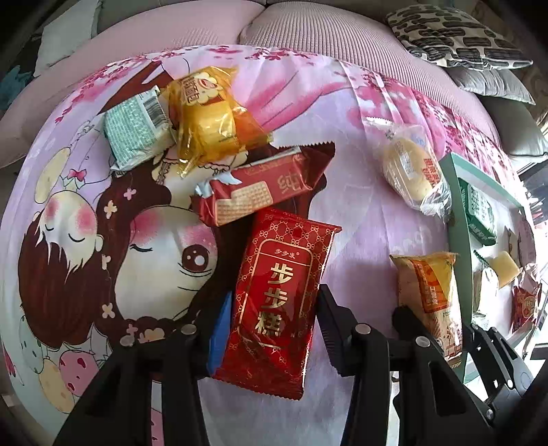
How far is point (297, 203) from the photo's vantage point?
5.72 inches

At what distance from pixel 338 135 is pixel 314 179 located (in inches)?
3.44

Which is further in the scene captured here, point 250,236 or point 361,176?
point 361,176

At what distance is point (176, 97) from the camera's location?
0.405ft

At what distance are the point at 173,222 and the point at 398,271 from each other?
159 millimetres

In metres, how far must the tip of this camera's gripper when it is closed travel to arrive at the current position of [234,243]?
0.039

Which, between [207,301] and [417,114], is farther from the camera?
[417,114]

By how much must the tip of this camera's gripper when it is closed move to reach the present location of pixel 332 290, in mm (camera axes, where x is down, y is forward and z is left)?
(1, 2, -40)

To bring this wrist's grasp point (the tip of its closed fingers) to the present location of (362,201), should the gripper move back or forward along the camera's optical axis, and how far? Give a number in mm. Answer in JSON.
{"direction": "forward", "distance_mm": 20}

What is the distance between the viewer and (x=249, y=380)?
0.299ft

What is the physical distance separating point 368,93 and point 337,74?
0.046m

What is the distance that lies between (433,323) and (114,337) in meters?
0.213

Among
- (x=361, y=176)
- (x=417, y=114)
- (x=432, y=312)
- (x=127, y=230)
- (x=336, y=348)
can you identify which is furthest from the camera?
(x=417, y=114)

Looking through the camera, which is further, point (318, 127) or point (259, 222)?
point (318, 127)

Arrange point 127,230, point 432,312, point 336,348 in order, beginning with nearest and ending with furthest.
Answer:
point 336,348 → point 432,312 → point 127,230

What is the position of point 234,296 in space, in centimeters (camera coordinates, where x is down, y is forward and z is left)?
(3.3, 11.0, 2.1)

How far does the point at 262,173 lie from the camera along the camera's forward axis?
10.6cm

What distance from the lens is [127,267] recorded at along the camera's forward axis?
0.397 ft

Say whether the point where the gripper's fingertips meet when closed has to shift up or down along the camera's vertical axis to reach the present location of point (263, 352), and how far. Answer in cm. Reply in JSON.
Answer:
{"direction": "down", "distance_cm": 2.5}

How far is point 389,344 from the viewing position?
2.73 inches

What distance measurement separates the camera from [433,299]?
99mm

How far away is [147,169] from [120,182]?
1.04 inches

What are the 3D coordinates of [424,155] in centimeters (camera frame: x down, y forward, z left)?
(-5.7, 11.3, -10.7)

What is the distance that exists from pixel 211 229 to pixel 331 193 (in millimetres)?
89

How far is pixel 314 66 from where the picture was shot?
0.199 metres

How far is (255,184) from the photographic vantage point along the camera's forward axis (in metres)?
0.106

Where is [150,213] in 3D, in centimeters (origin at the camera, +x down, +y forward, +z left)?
(-1.6, 13.3, 8.8)
